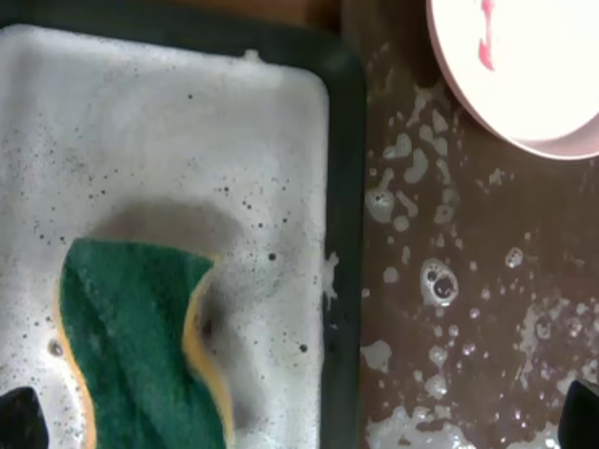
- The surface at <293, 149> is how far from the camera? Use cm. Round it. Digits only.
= 29
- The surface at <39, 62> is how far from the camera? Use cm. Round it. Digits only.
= 26
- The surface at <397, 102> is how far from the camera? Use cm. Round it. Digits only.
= 32
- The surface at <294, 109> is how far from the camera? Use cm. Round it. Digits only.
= 29
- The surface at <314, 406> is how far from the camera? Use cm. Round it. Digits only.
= 28
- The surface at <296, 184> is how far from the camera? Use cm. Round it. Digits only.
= 29
